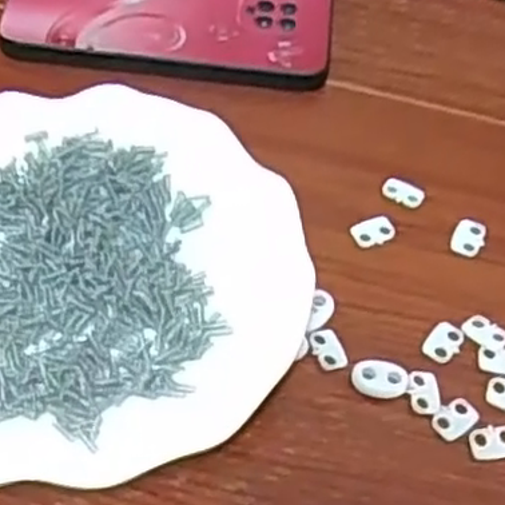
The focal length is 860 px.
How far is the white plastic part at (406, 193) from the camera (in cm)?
39.9
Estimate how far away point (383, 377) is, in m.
0.346
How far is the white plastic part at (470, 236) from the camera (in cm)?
38.8
